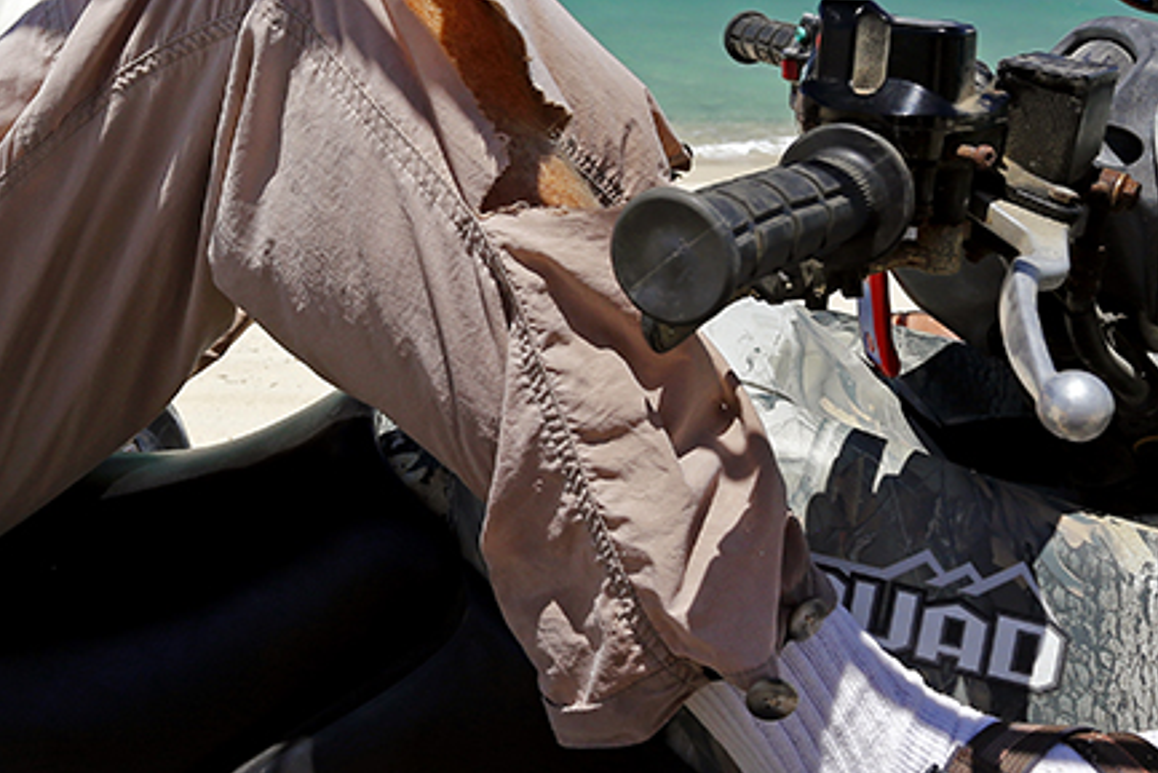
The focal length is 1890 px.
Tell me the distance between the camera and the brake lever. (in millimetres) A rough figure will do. 725 mm
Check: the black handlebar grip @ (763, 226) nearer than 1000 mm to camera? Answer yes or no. yes
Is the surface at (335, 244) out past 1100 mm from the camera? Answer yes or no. no
